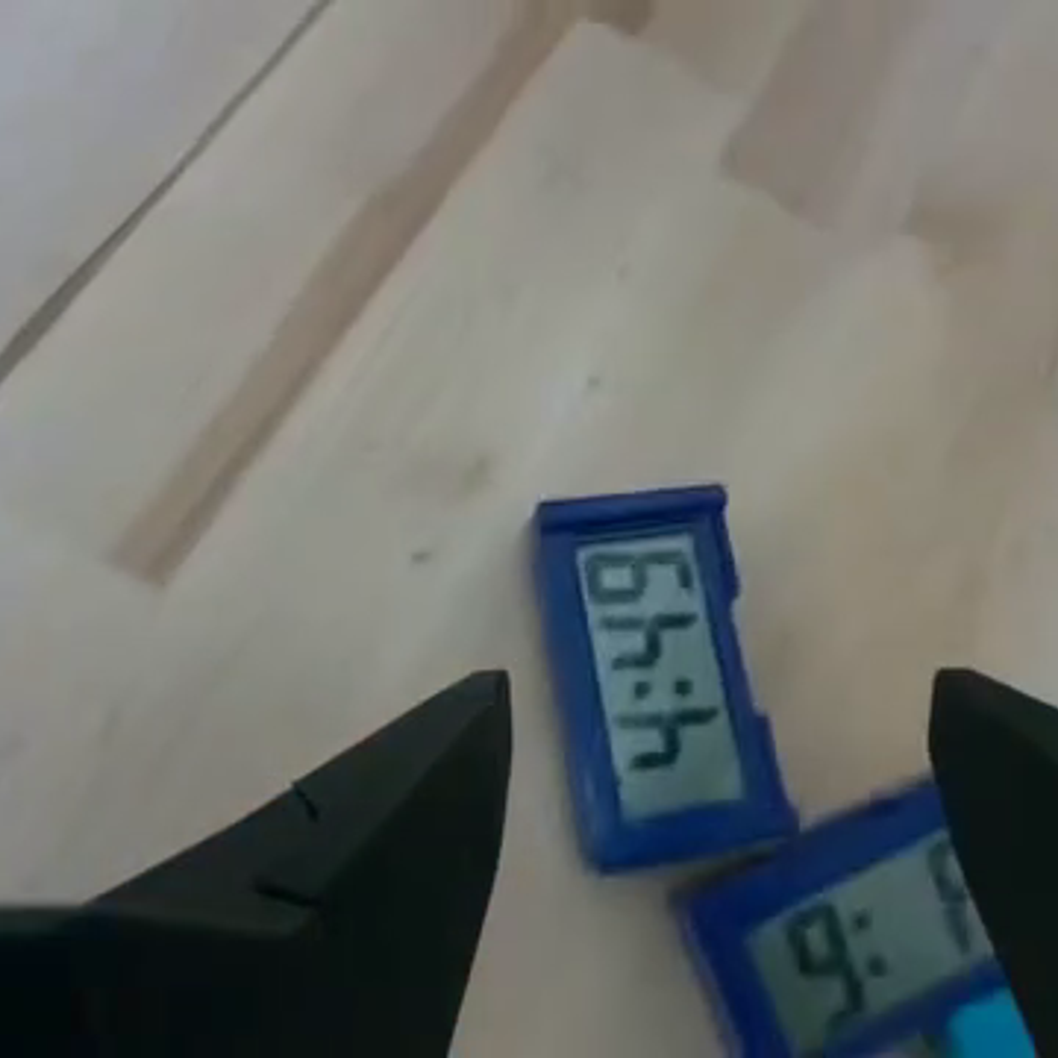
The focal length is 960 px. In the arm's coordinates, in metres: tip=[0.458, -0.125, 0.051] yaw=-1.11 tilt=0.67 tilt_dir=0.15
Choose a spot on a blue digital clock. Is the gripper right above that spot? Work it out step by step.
Blue digital clock: pixel (677, 789)
Where the gripper would land: (631, 740)
Offset right in the image ≈ 0.007 m
Offset up in the image ≈ -0.008 m
Image right, in the arm's axes = (cos(yaw), sin(yaw)) = (cos(-1.11), sin(-1.11)) = (0.445, -0.896)
Image up, in the arm's axes = (-sin(yaw), cos(yaw)) = (0.896, 0.445)
Move = offset right × image right + offset up × image up = 0.007 × (0.445, -0.896) + (-0.008) × (0.896, 0.445) = (-0.004, -0.010) m
Goal = tip + move = (0.458, -0.125) + (-0.004, -0.010) = (0.454, -0.135) m
Length of the move = √((-0.004)² + (-0.010)²) = 0.011 m
Lined up (within 0.02 m)? 0.011 < 0.02, so yes
